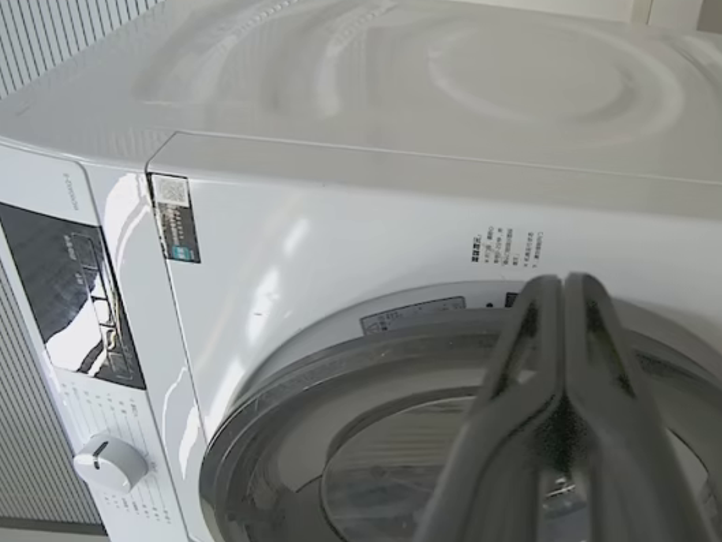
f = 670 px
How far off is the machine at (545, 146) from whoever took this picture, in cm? 48.5 centimetres.
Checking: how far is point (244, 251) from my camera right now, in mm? 485 millimetres.
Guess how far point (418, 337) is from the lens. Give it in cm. 44.2 centimetres.
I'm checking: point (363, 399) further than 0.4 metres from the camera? Yes.
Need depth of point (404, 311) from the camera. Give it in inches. 19.1 inches.
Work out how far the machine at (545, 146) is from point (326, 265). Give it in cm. 17.9 centimetres.
